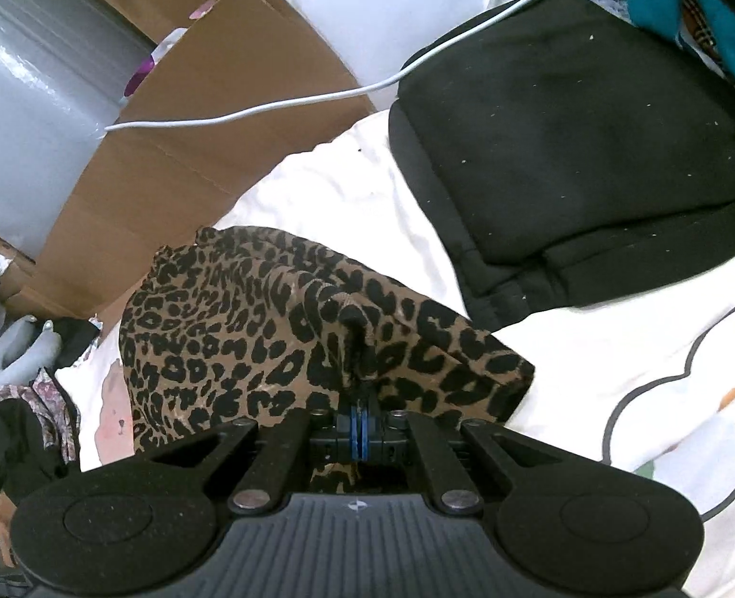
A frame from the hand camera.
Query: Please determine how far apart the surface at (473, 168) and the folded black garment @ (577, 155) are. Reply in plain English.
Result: Taking depth into account, the surface at (473, 168) and the folded black garment @ (577, 155) are 64 millimeters apart.
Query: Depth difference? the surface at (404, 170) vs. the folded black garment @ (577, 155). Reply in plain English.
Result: In this image, the surface at (404, 170) is behind the folded black garment @ (577, 155) by roughly 95 millimeters.
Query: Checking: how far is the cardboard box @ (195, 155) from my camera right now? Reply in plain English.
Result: The estimated depth of the cardboard box @ (195, 155) from the camera is 394 millimeters.
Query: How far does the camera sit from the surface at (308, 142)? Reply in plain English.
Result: Relative to the camera, the surface at (308, 142) sits at a depth of 392 millimeters.
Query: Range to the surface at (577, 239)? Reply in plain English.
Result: Relative to the camera, the surface at (577, 239) sits at a depth of 146 millimeters.
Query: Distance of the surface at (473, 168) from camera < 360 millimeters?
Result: yep
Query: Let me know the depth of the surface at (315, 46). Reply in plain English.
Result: The surface at (315, 46) is at a depth of 294 millimeters.
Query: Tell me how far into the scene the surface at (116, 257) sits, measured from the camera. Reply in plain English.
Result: In this image, the depth of the surface at (116, 257) is roughly 550 millimeters.
